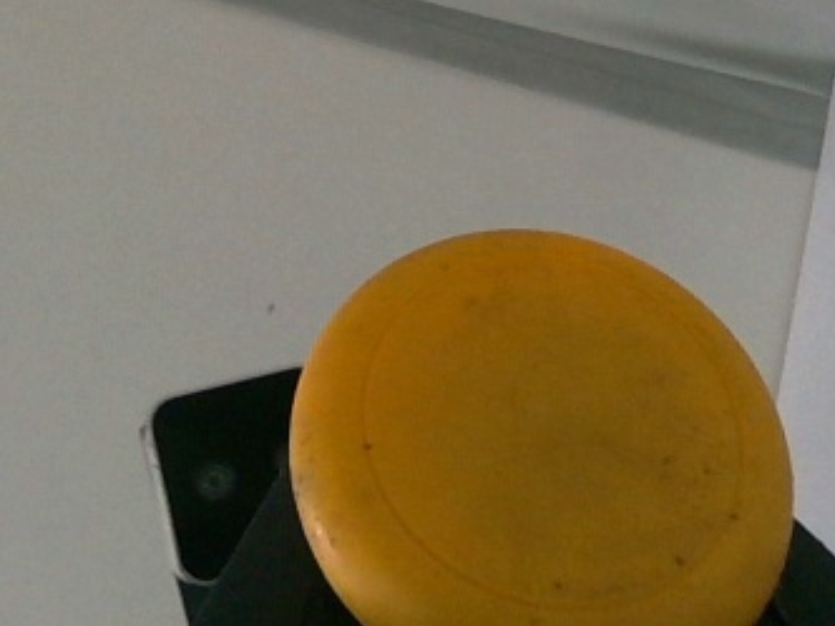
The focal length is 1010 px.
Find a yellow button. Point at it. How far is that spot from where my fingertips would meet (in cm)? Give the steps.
Where the fingertips would meet: at (452, 425), depth ≈ 10.0 cm
Yellow button: at (536, 441), depth ≈ 7.0 cm
Forward = object depth - fingertip depth = 7.0 - 10.0 = -3.0 cm
Right of the fingertips ≈ 0.4 cm
Down from the fingertips ≈ -0.6 cm
Total distance = sqrt(forward^2 + right^2 + down^2) = sqrt((-3.0)^2 + 0.4^2 + (-0.6)^2) = 3.1 cm
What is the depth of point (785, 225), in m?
0.826
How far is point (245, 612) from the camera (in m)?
0.069
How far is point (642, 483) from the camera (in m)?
0.069
